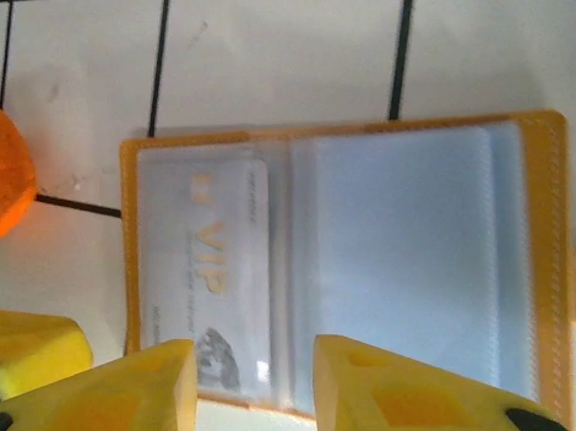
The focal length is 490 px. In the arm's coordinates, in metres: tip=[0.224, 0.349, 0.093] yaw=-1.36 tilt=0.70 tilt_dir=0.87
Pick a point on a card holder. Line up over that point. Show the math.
Card holder: at (416, 241)
Going straight down, the gripper lands at: (355, 304)
Offset right in the picture ≈ 0.020 m
Offset up in the picture ≈ 0.020 m
Picture right, in the arm's axes = (cos(yaw), sin(yaw)) = (cos(-1.36), sin(-1.36)) = (0.209, -0.978)
Picture up, in the arm's axes = (-sin(yaw), cos(yaw)) = (0.978, 0.209)
Move = offset right × picture right + offset up × picture up = 0.020 × (0.209, -0.978) + 0.020 × (0.978, 0.209) = (0.024, -0.015) m
Target = tip + move = (0.224, 0.349) + (0.024, -0.015) = (0.248, 0.334) m
Length of the move = √(0.024² + (-0.015)²) = 0.028 m
Lined up already (within 0.02 m)? 0.028 ≥ 0.02, so no
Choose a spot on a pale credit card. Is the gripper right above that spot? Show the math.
Pale credit card: at (202, 206)
Going straight down, the gripper lands at: (355, 304)
Offset right in the picture ≈ -0.057 m
Offset up in the picture ≈ 0.035 m
Picture right, in the arm's axes = (cos(yaw), sin(yaw)) = (cos(-1.36), sin(-1.36)) = (0.209, -0.978)
Picture up, in the arm's axes = (-sin(yaw), cos(yaw)) = (0.978, 0.209)
Move = offset right × picture right + offset up × picture up = -0.057 × (0.209, -0.978) + 0.035 × (0.978, 0.209) = (0.022, 0.063) m
Target = tip + move = (0.224, 0.349) + (0.022, 0.063) = (0.246, 0.412) m
Length of the move = √(0.022² + 0.063²) = 0.067 m
Lined up (within 0.02 m)? 0.067 ≥ 0.02, so no
